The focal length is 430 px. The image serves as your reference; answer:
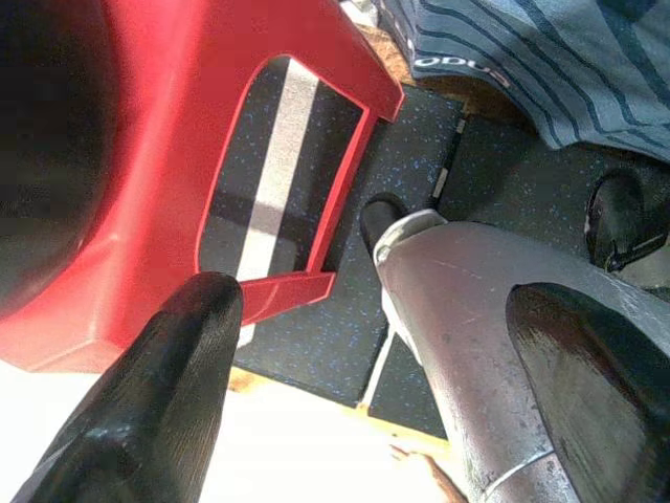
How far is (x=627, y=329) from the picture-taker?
7.1 centimetres

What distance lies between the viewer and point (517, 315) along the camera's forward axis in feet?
0.323

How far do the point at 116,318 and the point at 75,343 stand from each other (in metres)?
0.024

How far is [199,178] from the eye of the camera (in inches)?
9.02

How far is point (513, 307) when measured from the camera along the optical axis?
10.1 cm

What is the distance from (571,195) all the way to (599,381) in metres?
0.616

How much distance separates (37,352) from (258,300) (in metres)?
0.200

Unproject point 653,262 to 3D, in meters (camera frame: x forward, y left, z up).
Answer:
(0.527, -0.393, -0.015)

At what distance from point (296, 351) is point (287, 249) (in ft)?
0.576

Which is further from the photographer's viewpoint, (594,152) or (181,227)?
(594,152)

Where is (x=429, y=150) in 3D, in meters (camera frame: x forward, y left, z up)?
(0.613, -0.131, 0.144)

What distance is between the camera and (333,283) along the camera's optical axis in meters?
0.664

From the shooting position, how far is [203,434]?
0.076m

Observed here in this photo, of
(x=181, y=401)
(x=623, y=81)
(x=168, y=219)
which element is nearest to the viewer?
(x=181, y=401)

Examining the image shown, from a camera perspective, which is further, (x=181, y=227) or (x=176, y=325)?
(x=181, y=227)

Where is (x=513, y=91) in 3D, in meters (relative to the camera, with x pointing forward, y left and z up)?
(0.510, -0.210, 0.191)

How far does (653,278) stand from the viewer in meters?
0.525

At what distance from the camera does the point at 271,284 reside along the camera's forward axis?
41.7 cm

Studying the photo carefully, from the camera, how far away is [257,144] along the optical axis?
0.619 m

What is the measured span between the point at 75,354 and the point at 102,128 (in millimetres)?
112

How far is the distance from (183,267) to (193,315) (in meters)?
0.178

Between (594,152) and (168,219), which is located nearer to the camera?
(168,219)

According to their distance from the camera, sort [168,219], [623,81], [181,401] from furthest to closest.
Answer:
[623,81] > [168,219] > [181,401]
